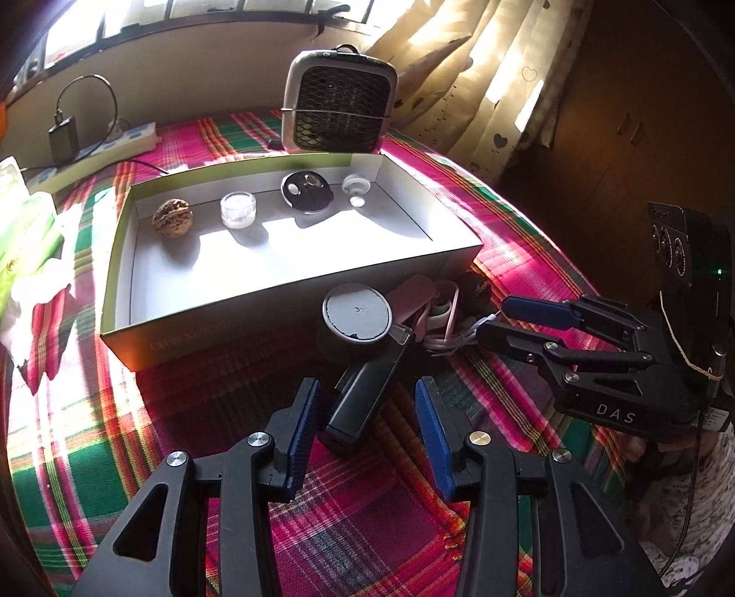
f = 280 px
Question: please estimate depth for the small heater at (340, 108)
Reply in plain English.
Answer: The small heater at (340, 108) sits 23.4 cm from the camera.

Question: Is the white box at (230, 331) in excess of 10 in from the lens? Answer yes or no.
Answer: No

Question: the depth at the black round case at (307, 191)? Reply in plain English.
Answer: The black round case at (307, 191) has a depth from the camera of 21.2 cm.

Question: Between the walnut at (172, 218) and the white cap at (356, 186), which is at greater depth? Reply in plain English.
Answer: Checking the walnut at (172, 218) against the white cap at (356, 186), the farther from the camera turns out to be the white cap.

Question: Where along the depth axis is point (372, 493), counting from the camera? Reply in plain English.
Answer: From where the picture was taken, point (372, 493) is about 11.1 cm away.

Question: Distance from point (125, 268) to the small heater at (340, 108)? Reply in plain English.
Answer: A straight line from the small heater at (340, 108) to point (125, 268) would be 24.3 cm long.

